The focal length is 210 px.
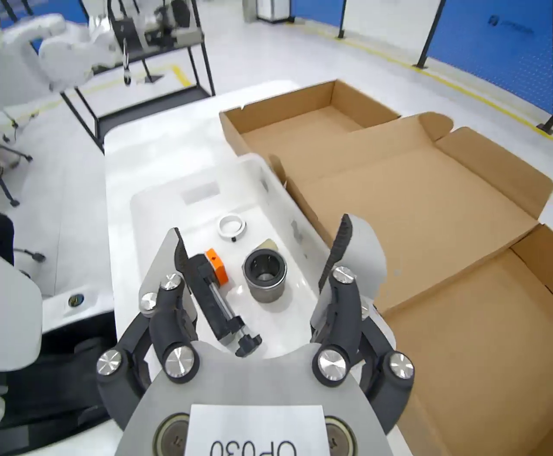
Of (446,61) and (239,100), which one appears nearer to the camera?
(239,100)

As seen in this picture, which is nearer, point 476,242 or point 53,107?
point 476,242

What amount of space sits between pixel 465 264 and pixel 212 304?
0.296 meters

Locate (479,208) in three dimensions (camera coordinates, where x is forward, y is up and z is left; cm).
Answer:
(27.1, 3.0, -30.2)

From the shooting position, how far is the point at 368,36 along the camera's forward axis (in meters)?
2.347

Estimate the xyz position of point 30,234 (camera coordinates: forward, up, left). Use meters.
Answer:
(1.326, -0.028, 1.568)

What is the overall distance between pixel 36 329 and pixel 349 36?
3821 millimetres

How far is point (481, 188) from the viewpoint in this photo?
0.291 meters

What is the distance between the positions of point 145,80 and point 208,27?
2.092m

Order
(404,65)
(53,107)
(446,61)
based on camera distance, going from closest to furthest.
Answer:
(446,61) → (404,65) → (53,107)

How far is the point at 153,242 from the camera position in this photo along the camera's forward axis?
31.2 cm

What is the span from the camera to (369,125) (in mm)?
465

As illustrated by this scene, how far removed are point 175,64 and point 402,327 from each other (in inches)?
158.06

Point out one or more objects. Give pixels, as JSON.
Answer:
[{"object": "ring", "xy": [232, 227]}, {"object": "cylinder", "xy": [265, 275]}]

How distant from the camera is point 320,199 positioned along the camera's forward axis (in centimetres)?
30.3

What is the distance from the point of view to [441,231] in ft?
0.836

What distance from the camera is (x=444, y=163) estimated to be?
332 mm

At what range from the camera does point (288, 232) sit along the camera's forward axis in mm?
288
